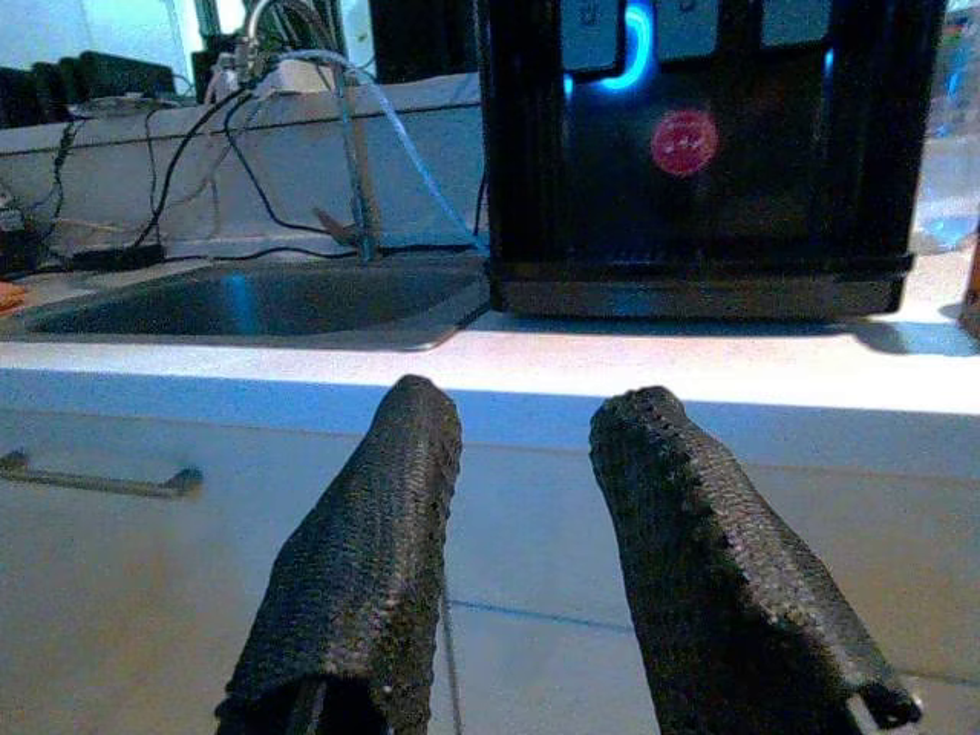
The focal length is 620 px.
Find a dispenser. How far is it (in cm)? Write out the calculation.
Position in the image: (706, 155)
Edge pixels: (487, 160), (919, 160)
Apparent size = 919 - 487 = 432 px
Real size ≈ 27.4 cm
Distance from the camera = focal length * real size / apparent size = 620 * 27.4 / 432 = 39.3 cm
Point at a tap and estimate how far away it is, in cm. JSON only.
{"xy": [345, 123], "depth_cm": 80.2}
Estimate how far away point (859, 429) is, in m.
0.28
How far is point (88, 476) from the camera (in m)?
0.46
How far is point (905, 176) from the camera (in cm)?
37.0
